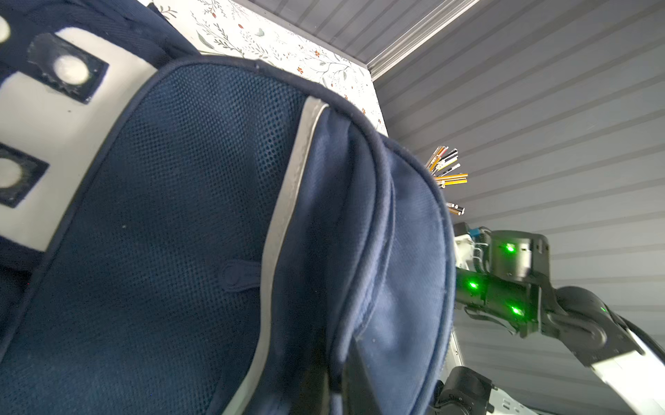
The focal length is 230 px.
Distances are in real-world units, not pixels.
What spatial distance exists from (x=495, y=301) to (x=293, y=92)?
384 mm

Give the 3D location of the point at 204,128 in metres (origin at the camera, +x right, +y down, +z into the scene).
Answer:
(-0.060, -0.035, 0.109)

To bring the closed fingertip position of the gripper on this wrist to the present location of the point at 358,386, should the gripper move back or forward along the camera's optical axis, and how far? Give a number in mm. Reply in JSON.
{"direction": "back", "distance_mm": 31}

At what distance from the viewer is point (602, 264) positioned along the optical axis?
0.491 m

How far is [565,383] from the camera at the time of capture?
566mm

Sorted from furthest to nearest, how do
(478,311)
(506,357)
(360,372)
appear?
1. (506,357)
2. (478,311)
3. (360,372)

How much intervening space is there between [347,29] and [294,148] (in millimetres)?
631

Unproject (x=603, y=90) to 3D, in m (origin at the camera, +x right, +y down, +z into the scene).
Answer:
(0.530, -0.215, 0.456)

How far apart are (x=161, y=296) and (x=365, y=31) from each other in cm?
70.0

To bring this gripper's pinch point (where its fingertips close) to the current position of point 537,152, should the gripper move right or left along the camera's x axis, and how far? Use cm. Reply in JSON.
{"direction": "right", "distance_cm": 46.8}

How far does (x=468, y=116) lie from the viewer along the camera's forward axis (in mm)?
609

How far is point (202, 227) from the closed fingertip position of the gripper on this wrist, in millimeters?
74

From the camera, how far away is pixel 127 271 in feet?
0.367

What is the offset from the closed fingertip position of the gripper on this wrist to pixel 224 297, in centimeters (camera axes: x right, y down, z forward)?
(-4.7, -1.3, 0.9)

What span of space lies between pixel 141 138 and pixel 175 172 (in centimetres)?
2.8

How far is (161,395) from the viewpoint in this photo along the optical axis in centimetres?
10.1

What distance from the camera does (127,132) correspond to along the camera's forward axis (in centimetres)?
11.9

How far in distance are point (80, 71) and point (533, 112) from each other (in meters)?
0.733

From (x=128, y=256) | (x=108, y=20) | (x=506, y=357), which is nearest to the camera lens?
(x=128, y=256)

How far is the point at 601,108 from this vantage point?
460 mm

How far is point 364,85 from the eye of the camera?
66.1 cm

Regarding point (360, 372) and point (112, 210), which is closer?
point (360, 372)

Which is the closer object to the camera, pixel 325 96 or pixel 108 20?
pixel 325 96

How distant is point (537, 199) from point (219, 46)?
71.0 cm

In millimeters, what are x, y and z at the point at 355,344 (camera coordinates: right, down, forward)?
(7, 41, 74)

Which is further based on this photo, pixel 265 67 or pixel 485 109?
pixel 485 109

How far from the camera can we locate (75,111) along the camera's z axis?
0.154 m
